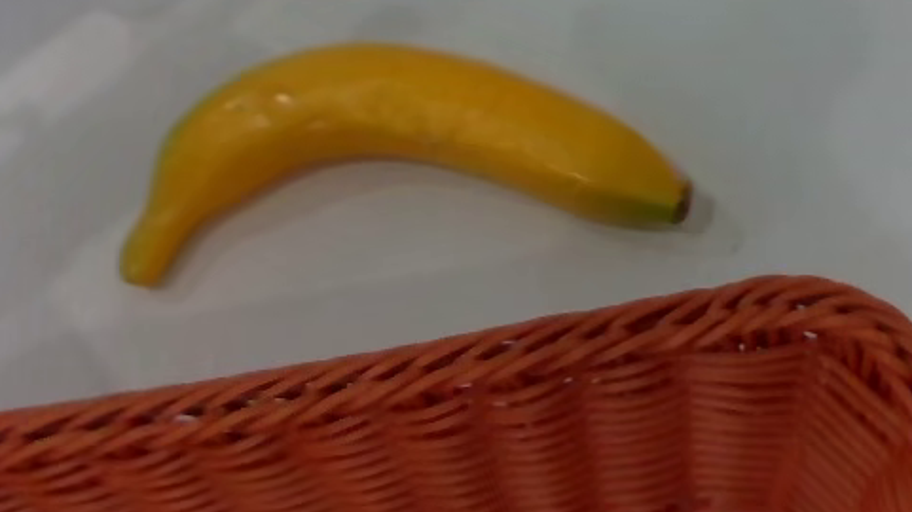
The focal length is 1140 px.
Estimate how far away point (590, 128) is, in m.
0.37
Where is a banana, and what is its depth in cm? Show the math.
Position in the image: (378, 126)
Edge pixels: (155, 176), (622, 121)
Apparent span = sqrt((622 - 155)**2 + (176 - 121)**2) = 470 px
True span ~ 15.8 cm
Depth = focal length * true span / apparent span = 1140 * 15.8 / 470 = 38.3 cm
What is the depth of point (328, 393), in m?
0.28
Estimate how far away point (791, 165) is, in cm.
39.0
